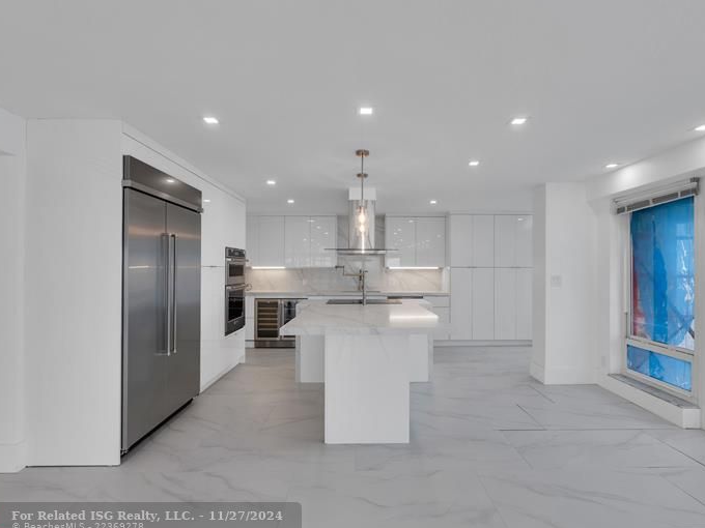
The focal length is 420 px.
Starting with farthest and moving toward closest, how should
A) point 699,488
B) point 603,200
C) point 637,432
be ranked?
point 603,200, point 637,432, point 699,488

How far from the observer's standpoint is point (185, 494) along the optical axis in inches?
97.1

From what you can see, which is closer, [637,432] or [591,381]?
[637,432]

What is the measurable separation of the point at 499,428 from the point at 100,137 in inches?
145

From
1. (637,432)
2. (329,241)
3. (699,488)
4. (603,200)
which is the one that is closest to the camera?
(699,488)

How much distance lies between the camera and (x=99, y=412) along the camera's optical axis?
2.86 meters

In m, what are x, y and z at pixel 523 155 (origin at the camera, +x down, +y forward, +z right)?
(-0.95, 3.64, 1.50)

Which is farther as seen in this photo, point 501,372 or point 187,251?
point 501,372

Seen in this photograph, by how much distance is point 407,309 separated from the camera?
4.16 m

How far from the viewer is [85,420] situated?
286 cm

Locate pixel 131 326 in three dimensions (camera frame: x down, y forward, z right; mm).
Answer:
(436, 2975, -1530)

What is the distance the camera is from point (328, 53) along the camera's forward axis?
1938 millimetres

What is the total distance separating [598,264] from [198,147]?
14.2ft

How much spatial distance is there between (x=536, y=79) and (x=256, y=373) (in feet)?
14.9

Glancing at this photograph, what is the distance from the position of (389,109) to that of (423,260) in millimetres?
4836

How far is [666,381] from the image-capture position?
391cm

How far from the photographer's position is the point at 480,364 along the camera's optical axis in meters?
5.72

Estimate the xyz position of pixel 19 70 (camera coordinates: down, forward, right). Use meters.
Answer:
(-0.97, 2.19, -1.67)

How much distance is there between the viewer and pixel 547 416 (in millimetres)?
3680

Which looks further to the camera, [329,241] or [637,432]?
[329,241]

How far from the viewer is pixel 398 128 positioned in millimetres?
2968

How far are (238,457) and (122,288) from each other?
1410 mm

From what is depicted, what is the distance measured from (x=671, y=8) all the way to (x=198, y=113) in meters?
2.49
